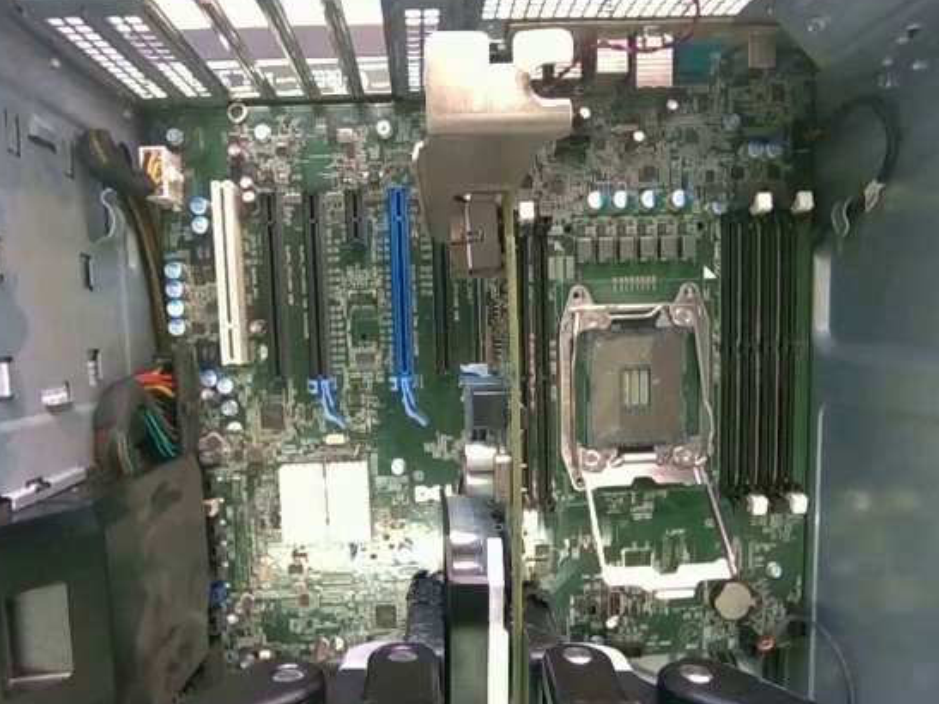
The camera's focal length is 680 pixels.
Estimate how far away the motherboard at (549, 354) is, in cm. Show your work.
Actual span ≈ 30.4 cm
Edges: (199, 364), (805, 347)
Span in the image = √((805 - 199)² + (364 - 347)²) = 606 px
Depth = focal length × actual span / span in the image = 680 × 30.4 / 606 = 34.1 cm
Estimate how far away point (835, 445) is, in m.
0.33
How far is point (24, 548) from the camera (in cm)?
20.3
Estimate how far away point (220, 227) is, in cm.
31.5
